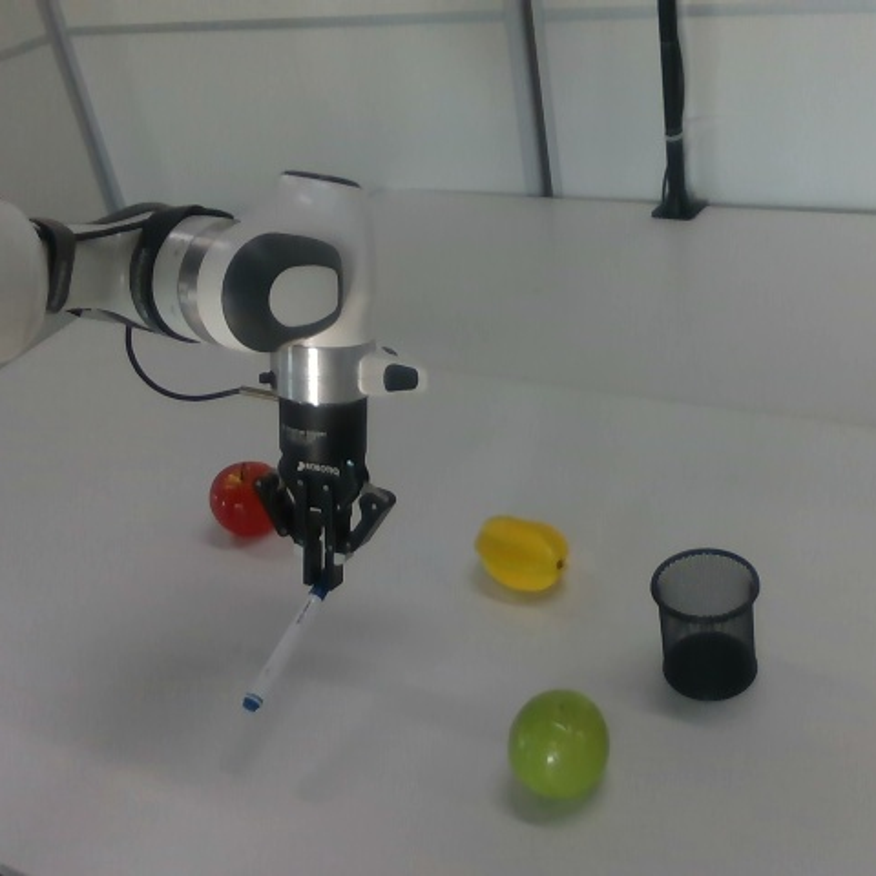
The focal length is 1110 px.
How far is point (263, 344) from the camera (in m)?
0.83
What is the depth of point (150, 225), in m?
0.85
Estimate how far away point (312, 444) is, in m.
0.93
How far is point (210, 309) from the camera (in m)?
0.80
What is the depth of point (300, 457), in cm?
93.1
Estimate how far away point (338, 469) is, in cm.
95.3
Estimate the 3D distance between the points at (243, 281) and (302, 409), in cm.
15.8
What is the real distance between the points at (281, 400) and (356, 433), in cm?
7.1
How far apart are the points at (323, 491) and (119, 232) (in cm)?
26.8
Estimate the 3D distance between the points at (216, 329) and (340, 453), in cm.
16.7
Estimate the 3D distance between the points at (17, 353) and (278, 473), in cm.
34.4
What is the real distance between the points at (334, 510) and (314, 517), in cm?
3.7
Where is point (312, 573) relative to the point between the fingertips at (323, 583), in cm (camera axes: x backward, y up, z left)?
0.4, 0.9, 0.9
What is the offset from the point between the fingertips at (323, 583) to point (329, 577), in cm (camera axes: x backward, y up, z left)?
1.7, 0.7, -0.8
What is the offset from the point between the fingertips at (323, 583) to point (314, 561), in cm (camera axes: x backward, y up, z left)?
0.4, 2.0, 0.8
